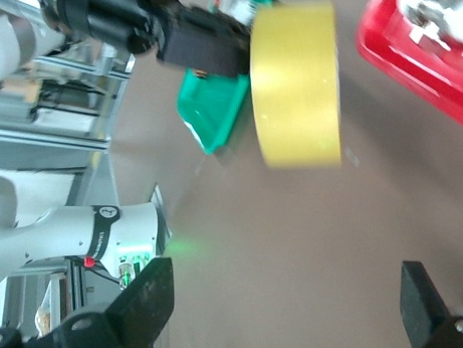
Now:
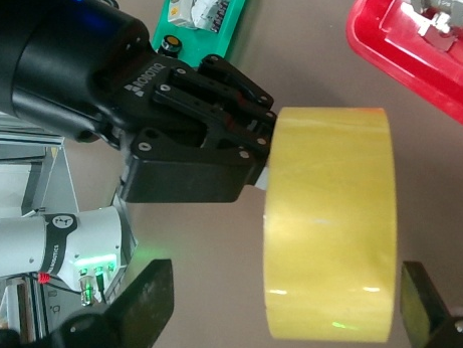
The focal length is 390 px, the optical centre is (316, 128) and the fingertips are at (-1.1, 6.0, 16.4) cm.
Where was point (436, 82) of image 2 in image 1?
[426, 80]
